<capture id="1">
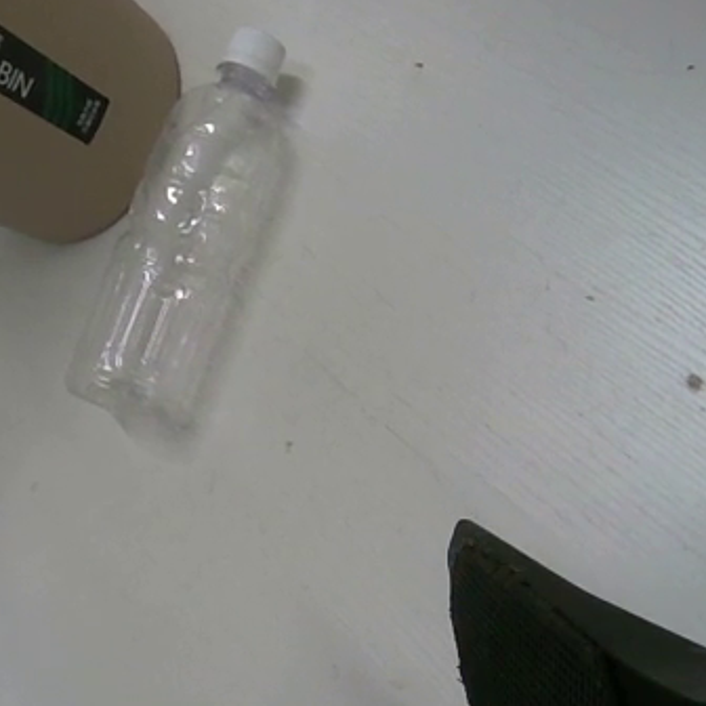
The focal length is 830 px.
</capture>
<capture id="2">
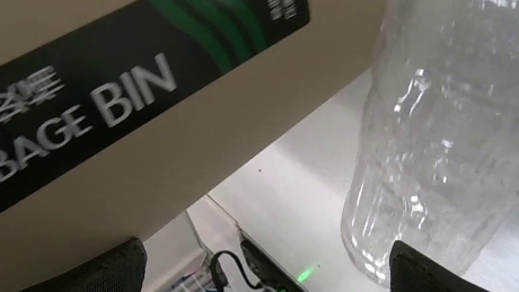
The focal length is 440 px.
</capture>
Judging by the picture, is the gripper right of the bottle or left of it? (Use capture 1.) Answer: right
